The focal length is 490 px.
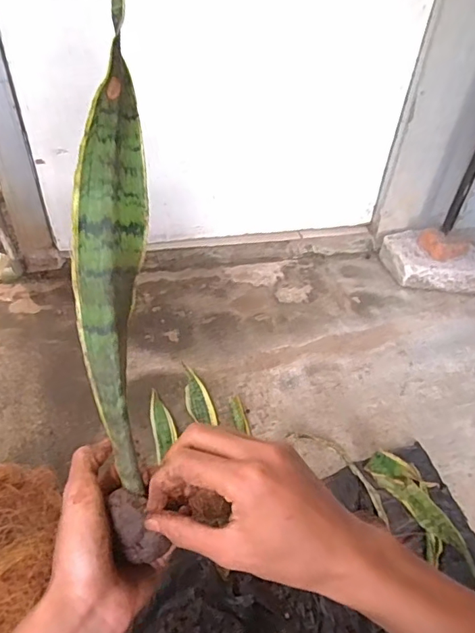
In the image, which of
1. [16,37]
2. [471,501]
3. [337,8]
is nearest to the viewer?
[471,501]

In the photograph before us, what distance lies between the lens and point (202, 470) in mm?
271

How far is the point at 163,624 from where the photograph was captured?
0.646m

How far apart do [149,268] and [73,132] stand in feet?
1.138

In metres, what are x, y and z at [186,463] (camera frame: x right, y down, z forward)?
(-0.029, 0.083, 0.272)

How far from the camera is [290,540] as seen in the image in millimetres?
270

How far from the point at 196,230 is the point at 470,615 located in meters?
1.079

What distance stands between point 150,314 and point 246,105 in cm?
52.5

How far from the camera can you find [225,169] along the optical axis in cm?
122.4

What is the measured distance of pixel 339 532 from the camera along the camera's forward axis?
0.278 metres

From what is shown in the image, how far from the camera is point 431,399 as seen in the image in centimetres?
97.5

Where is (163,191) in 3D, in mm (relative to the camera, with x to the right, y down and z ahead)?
(-177, -296, 1196)

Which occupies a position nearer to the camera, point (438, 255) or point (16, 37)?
point (16, 37)

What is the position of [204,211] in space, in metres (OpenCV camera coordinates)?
(-0.082, -0.258, 1.243)

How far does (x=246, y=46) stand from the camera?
1.094 metres

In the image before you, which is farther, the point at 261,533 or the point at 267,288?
the point at 267,288

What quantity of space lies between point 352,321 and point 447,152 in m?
0.458

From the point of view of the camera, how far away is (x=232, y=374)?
1006 mm

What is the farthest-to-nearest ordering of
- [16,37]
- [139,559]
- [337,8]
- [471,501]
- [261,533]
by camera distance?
[337,8]
[16,37]
[471,501]
[139,559]
[261,533]

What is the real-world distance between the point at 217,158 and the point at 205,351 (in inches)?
18.87

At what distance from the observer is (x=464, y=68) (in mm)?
1068

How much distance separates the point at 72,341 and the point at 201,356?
11.05 inches

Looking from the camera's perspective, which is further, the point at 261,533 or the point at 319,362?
the point at 319,362
